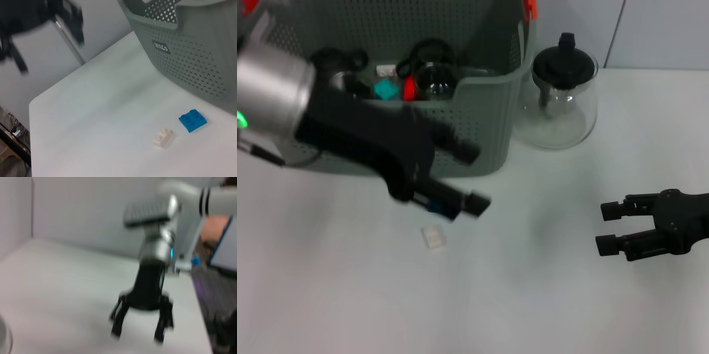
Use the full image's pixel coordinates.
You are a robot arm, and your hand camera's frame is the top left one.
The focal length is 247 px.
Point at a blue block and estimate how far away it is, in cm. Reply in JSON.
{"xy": [192, 120], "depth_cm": 38.5}
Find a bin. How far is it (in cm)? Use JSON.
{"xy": [188, 42], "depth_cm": 32.3}
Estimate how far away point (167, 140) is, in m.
0.393
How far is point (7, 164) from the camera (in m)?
1.997
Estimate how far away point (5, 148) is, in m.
1.891
